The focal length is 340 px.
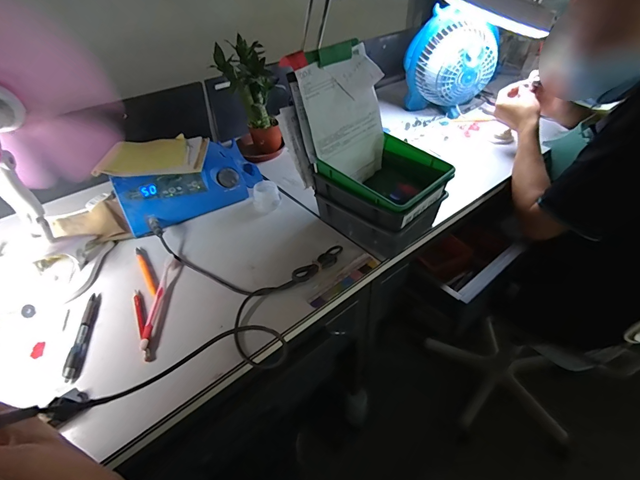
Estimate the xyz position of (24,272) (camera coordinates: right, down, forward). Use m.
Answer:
(-0.467, 0.051, 0.538)

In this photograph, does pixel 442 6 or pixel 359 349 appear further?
pixel 442 6

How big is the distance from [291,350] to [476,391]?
0.923 meters

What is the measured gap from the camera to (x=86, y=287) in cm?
51.6

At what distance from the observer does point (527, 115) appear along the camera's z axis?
2.362 ft

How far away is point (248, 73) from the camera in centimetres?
70.6

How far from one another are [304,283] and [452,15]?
0.762 metres

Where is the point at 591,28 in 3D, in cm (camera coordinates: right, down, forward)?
(43.7, -34.1, 54.4)

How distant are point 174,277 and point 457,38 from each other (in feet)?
2.782

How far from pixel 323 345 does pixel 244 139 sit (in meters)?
0.570

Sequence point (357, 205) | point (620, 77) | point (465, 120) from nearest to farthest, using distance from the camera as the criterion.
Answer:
point (357, 205)
point (620, 77)
point (465, 120)

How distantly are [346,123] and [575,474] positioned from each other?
1247 mm

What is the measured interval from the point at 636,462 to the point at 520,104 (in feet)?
3.454

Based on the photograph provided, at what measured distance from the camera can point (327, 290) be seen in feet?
1.654

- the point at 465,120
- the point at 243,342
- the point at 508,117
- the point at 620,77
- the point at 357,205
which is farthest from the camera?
the point at 465,120

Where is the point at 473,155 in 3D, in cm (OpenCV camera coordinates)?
(36.8, -20.1, 81.2)

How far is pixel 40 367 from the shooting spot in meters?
0.432

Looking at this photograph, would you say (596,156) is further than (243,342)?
Yes

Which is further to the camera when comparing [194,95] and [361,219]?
[194,95]

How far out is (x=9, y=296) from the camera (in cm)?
51.4

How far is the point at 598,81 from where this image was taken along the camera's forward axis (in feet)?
1.923

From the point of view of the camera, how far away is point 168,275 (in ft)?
1.721

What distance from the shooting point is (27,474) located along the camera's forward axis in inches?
10.54
